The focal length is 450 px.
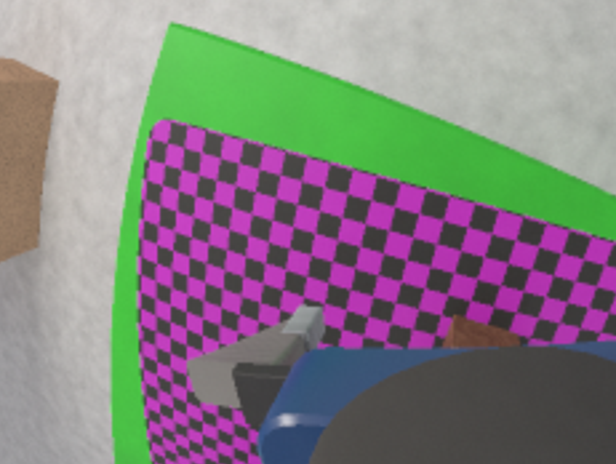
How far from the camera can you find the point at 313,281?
0.223 m

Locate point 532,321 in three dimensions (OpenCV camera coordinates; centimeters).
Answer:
(10.3, 4.4, 19.1)

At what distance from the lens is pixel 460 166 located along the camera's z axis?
0.186 m

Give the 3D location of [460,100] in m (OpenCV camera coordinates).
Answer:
(0.292, -0.263, 0.830)

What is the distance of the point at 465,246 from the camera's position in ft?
0.635

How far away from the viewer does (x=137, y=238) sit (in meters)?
0.256

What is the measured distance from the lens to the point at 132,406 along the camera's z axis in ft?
0.989

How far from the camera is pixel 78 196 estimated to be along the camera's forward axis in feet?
4.052

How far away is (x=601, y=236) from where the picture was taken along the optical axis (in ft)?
0.563

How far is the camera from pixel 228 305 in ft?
0.801

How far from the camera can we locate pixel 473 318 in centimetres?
20.1
